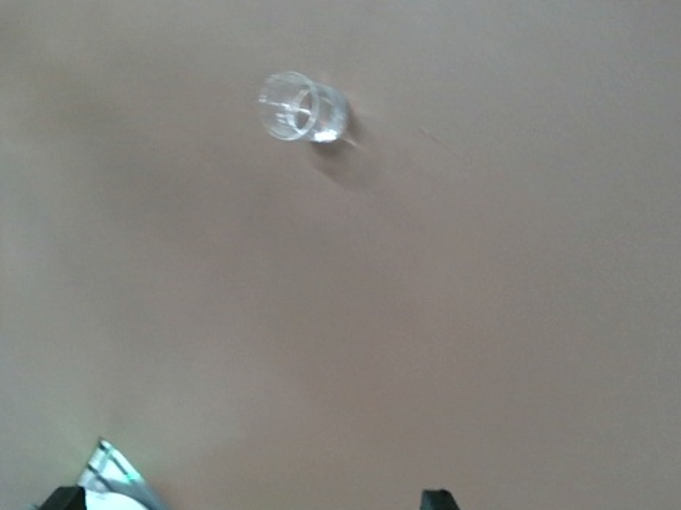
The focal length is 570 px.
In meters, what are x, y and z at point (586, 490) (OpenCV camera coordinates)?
(0.176, 0.169, 0.408)

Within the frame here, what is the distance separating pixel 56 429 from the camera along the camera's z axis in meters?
0.67

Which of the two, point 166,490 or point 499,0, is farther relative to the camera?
point 166,490

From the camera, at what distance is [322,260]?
1.600 ft

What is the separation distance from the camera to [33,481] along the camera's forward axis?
70.2 centimetres

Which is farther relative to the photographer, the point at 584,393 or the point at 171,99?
the point at 171,99

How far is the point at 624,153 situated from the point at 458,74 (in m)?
0.12

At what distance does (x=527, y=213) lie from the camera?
1.358 feet

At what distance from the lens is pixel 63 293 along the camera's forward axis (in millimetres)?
640

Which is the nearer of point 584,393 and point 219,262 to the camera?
point 584,393

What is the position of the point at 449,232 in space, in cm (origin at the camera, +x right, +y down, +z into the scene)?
(8.1, -1.6, 43.9)

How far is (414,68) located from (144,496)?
0.52m

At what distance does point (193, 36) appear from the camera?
53.0 centimetres

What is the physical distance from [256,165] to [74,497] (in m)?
0.40

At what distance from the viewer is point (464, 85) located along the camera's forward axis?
42.7 cm

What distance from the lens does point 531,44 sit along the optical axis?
1.331 feet

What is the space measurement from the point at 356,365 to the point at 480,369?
103 millimetres
